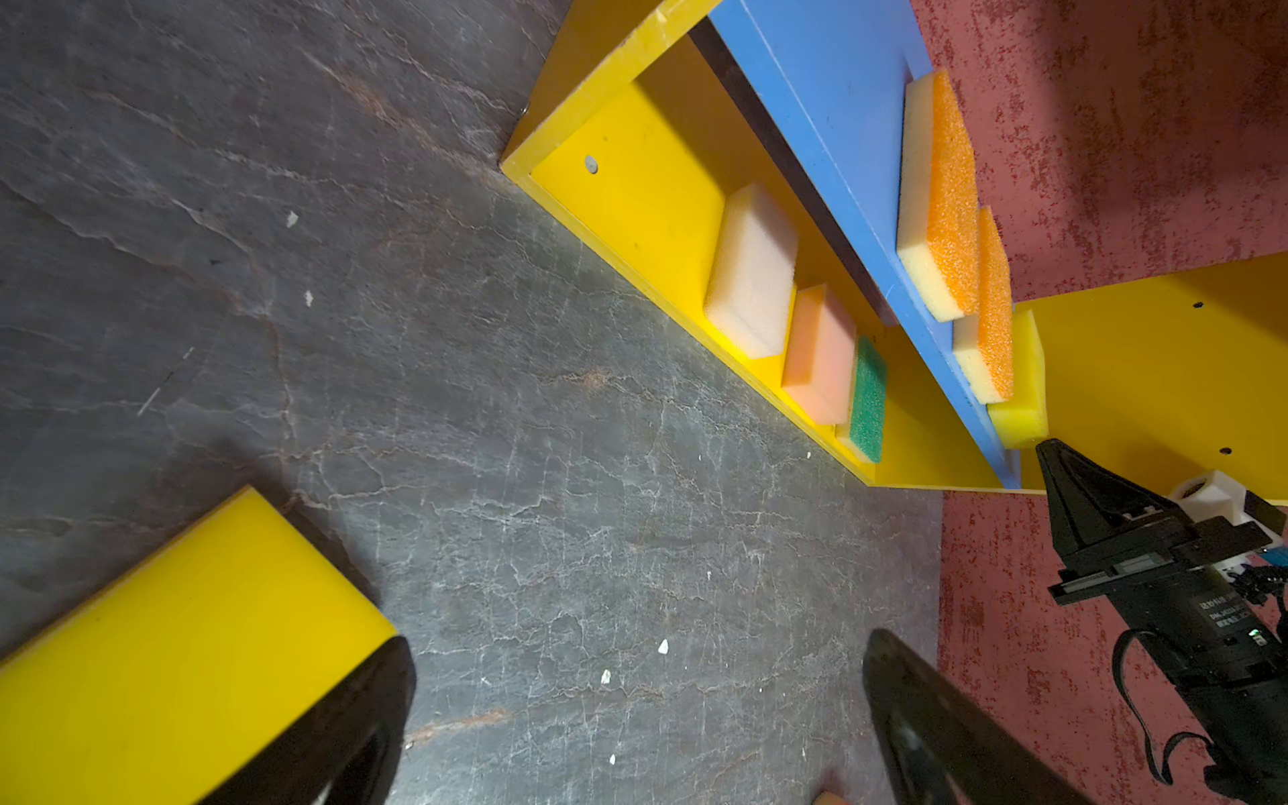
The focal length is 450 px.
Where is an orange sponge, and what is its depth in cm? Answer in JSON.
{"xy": [936, 244], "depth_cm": 22.3}
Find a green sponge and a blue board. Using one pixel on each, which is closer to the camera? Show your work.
Green sponge: at (861, 428), depth ≈ 46.7 cm
Blue board: at (829, 60), depth ≈ 19.2 cm
Depths: 19.2 < 46.7
Answer: blue board
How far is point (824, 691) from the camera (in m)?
0.44
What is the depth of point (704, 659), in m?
0.32
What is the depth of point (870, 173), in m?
0.22
